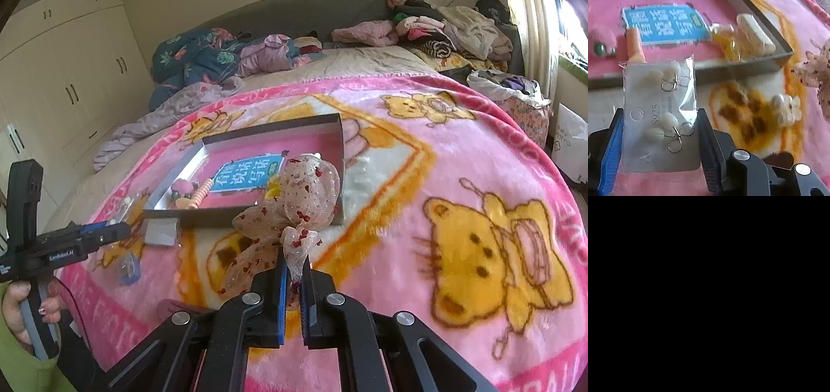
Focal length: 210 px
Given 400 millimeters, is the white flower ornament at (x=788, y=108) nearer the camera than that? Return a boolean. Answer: true
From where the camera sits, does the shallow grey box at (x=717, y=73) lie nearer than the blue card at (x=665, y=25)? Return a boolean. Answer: true
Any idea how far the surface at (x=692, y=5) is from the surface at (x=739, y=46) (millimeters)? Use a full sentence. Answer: The 3D distance between the surface at (x=692, y=5) and the surface at (x=739, y=46) comes to 121 millimeters.
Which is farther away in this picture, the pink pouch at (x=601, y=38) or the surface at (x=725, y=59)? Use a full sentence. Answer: Of the two, the pink pouch at (x=601, y=38) and the surface at (x=725, y=59), the farther is the surface at (x=725, y=59).
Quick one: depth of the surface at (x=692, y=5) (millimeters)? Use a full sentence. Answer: The distance between the lens and the surface at (x=692, y=5) is 341 millimeters.
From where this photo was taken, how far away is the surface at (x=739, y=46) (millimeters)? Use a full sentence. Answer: The z-distance from the camera to the surface at (x=739, y=46) is 297 millimeters.
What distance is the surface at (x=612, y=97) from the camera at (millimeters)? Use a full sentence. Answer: The distance from the camera to the surface at (x=612, y=97) comes out to 178 millimeters.
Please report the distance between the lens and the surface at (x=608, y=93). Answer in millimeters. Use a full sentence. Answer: The estimated depth of the surface at (x=608, y=93) from the camera is 177 millimeters.
